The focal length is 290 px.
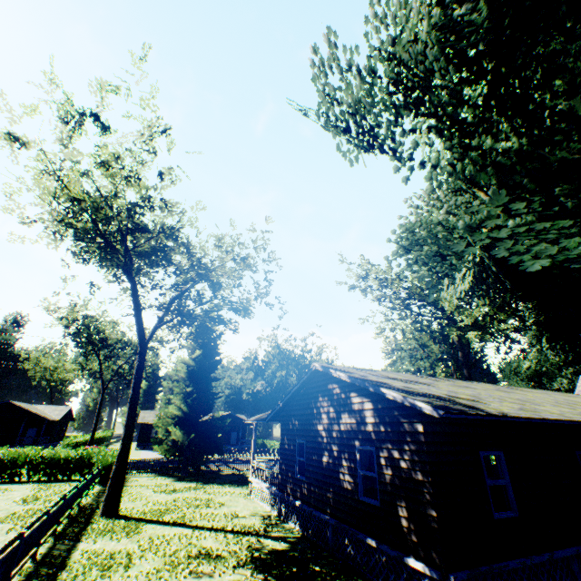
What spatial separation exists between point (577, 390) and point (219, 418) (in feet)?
144

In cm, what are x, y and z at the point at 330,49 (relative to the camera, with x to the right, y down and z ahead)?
(137, -815, 983)

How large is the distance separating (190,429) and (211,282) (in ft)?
48.6

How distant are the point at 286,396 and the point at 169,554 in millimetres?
7442

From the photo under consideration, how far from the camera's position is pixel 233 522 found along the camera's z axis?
13570 mm

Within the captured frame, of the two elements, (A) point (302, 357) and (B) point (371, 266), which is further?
(A) point (302, 357)

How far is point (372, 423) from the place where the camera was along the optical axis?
9766 mm

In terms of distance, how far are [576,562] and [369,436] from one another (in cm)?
644

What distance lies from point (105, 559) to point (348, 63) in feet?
54.7

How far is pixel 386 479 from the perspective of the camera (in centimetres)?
877

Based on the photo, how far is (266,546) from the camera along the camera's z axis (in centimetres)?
1097

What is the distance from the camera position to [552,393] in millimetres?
17875

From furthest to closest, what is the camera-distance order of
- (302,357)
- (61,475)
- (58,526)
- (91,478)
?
(302,357) → (61,475) → (91,478) → (58,526)

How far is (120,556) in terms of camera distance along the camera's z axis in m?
9.80

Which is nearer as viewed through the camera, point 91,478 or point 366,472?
point 366,472

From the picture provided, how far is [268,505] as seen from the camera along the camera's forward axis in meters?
16.1

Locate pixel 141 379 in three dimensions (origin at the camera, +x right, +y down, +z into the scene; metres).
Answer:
(-8.60, 5.15, 16.73)

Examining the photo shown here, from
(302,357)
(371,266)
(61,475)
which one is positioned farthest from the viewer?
(302,357)

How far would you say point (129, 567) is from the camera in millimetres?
8992

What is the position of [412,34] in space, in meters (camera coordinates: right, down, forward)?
(3.41, -7.13, 8.10)

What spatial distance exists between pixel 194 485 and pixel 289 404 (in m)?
12.6

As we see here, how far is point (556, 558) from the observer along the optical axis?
27.1 ft

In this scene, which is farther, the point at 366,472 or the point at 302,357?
the point at 302,357
